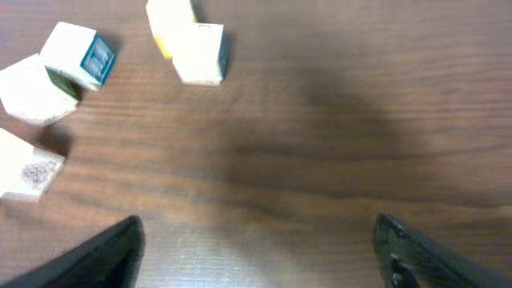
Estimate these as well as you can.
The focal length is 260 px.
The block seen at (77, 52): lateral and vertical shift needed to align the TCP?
left: 12.3 cm, up: 5.4 cm

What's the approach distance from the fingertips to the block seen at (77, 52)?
11.6 cm

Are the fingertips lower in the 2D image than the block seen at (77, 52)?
yes

